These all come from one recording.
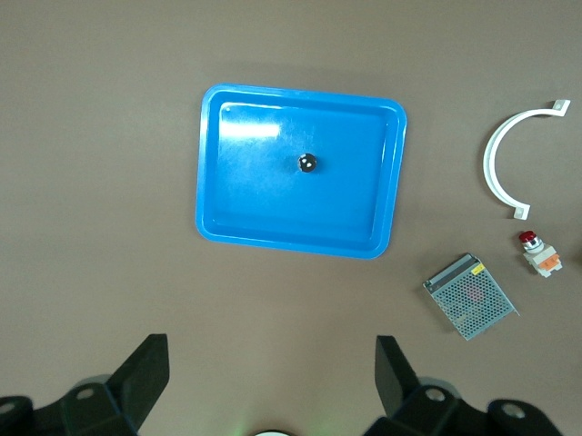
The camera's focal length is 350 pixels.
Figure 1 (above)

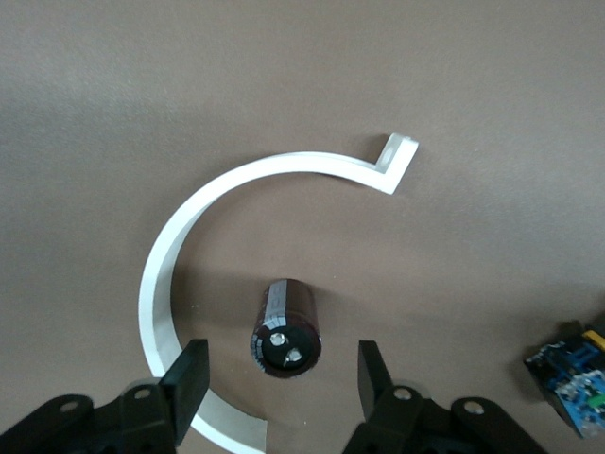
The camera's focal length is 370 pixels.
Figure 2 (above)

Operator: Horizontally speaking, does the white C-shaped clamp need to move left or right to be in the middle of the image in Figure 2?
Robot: right
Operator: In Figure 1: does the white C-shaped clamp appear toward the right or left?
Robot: right
